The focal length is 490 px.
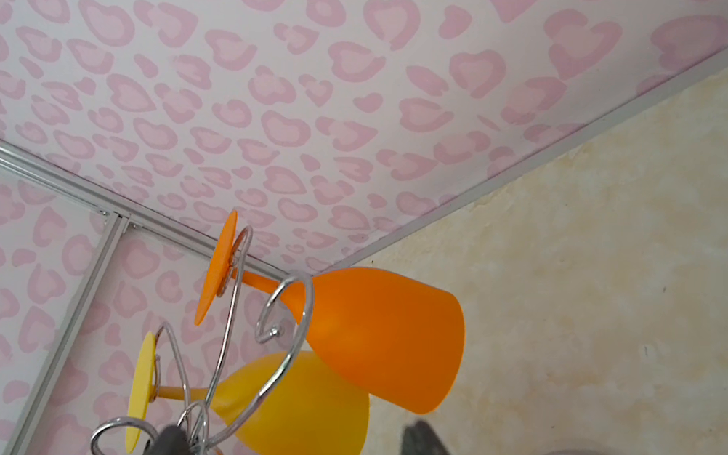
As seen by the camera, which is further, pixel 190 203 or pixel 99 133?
pixel 190 203

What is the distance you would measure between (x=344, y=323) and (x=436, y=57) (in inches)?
12.72

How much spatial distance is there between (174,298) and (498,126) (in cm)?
66.3

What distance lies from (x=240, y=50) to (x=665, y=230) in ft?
1.502

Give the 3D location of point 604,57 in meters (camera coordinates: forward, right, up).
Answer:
(0.512, 0.233, 0.160)

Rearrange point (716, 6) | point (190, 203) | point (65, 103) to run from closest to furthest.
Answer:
point (716, 6) → point (65, 103) → point (190, 203)

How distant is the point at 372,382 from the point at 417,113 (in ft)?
1.163

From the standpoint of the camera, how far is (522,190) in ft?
1.992

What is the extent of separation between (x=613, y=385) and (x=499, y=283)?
6.27 inches

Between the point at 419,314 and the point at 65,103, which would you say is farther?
the point at 65,103

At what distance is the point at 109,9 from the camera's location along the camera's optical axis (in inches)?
21.07

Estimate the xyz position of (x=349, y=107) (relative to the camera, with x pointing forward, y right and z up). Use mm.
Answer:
(617, -21, 144)

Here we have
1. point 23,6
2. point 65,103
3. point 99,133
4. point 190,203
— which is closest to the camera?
point 23,6

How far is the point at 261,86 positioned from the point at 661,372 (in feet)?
1.582

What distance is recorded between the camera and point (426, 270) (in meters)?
0.697

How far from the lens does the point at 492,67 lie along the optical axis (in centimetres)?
53.9

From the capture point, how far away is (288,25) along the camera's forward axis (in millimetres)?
524

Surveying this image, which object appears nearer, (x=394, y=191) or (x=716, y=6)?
(x=716, y=6)

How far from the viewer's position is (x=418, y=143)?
65.4 cm

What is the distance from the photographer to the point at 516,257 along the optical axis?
0.576 metres

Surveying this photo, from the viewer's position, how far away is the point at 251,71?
58.9cm

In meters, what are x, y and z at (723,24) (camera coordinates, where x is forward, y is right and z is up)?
(0.470, 0.312, 0.172)

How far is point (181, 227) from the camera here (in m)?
0.941
